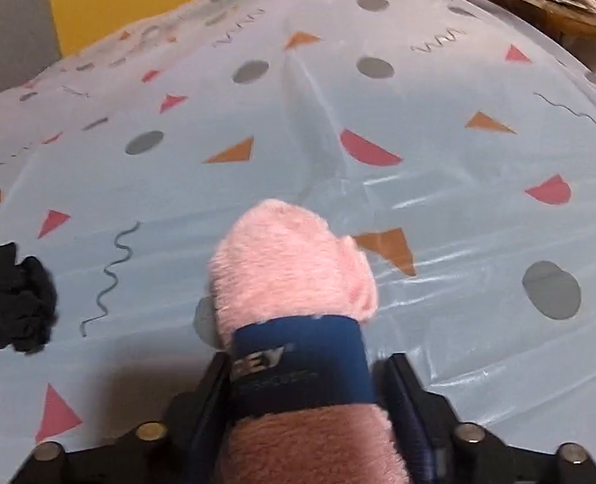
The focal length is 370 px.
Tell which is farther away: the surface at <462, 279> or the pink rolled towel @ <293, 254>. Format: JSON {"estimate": "surface at <462, 279>"}
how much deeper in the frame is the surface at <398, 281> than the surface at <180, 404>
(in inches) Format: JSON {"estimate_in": 2.4}
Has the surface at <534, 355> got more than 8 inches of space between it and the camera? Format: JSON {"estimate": false}
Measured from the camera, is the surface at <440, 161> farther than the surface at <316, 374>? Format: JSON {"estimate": true}
